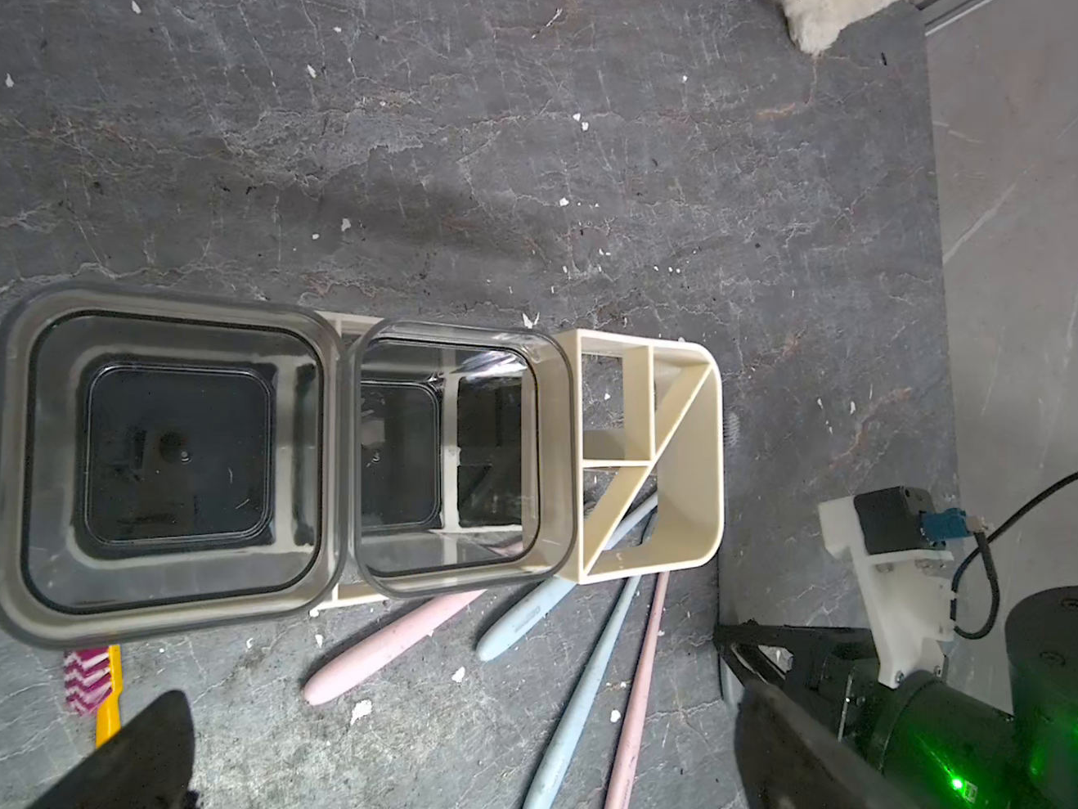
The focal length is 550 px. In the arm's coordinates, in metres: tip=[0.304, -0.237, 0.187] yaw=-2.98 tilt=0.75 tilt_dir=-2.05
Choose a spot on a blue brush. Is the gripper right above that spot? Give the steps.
Blue brush: at (520, 625)
Going straight down, the gripper lands at: (281, 576)
Error right in the image ≈ 0.124 m
Error up in the image ≈ -0.032 m
Image right, in the arm's axes = (cos(yaw), sin(yaw)) = (cos(-2.98), sin(-2.98)) = (-0.987, -0.161)
Image up, in the arm's axes = (-sin(yaw), cos(yaw)) = (0.161, -0.987)
Move = error right × image right + error up × image up = 0.124 × (-0.987, -0.161) + (-0.032) × (0.161, -0.987) = (-0.128, 0.012) m
New position = tip + move = (0.304, -0.237) + (-0.128, 0.012) = (0.176, -0.225) m
Distance to move = √((-0.128)² + 0.012²) = 0.129 m
Lined up (within 0.02 m)? 0.129 ≥ 0.02, so no
